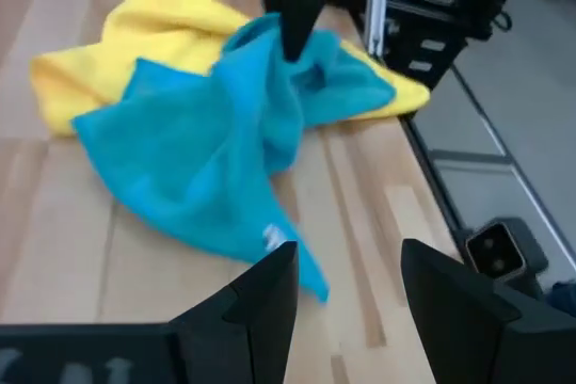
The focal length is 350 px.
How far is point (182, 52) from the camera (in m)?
0.325
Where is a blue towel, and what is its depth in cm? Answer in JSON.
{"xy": [189, 144], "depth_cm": 26.7}
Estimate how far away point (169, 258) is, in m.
0.225
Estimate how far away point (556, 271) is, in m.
1.549
